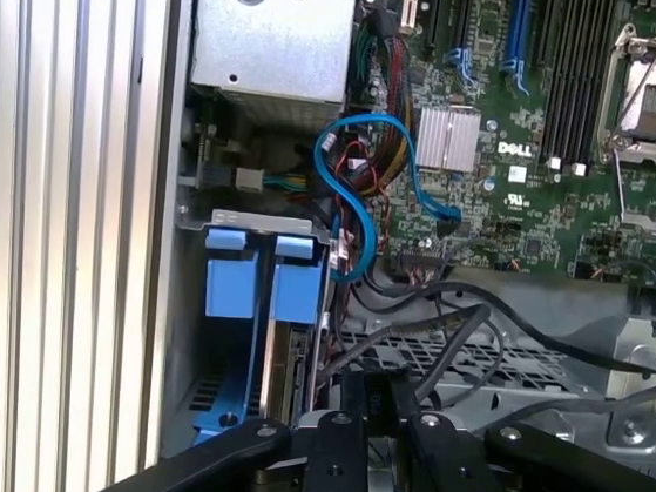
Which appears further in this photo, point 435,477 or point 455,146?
point 455,146

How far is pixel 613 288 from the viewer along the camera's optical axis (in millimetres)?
376

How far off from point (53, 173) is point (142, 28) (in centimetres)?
12.3

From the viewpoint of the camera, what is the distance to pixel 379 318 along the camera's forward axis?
365 mm

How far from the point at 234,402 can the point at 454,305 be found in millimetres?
191

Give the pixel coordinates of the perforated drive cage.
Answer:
(457, 365)

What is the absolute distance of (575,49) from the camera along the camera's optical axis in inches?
13.21

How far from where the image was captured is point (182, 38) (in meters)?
0.180

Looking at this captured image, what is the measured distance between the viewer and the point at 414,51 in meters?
0.329

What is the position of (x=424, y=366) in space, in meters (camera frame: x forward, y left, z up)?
(0.315, -0.066, -0.082)

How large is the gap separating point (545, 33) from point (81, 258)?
1.240 ft

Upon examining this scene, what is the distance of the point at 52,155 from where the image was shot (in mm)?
337

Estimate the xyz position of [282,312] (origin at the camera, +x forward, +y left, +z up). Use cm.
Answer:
(21.1, 2.1, -3.0)

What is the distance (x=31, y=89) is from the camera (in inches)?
12.98

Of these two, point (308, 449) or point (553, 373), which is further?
point (553, 373)

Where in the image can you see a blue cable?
(359, 200)

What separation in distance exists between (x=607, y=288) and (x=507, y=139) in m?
0.153

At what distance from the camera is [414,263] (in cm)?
34.9

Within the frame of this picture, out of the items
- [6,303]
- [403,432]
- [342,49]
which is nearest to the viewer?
[403,432]
